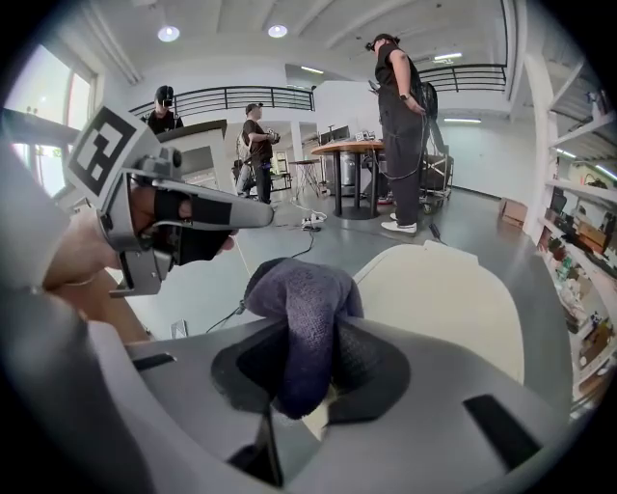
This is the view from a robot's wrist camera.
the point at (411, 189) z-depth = 0.90 m.
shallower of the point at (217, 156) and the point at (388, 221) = The point at (217, 156).
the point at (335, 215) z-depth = 1.69 m.
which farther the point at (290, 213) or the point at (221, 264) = The point at (290, 213).
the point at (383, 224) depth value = 1.22 m.
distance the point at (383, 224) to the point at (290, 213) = 1.20 m.
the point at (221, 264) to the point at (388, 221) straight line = 1.58 m.
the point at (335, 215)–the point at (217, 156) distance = 1.40 m.
